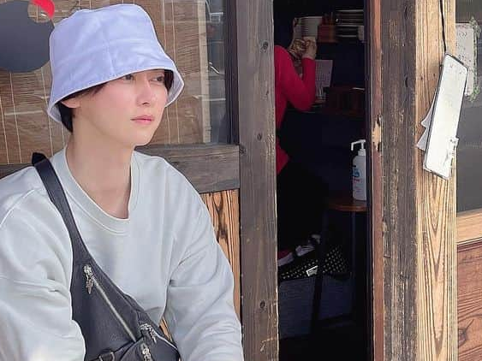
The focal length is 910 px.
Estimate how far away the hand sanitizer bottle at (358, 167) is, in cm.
502.3
